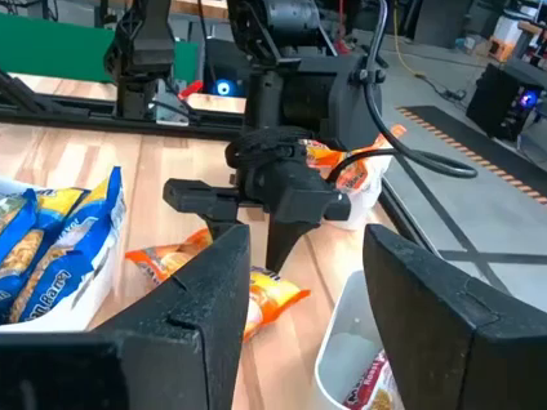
Please estimate the real-world length of the packet at (61, 270), taking its longest visible dimension. 4.5 inches
The white bin at (350, 347) or the packet at (61, 270), farther from camera? The white bin
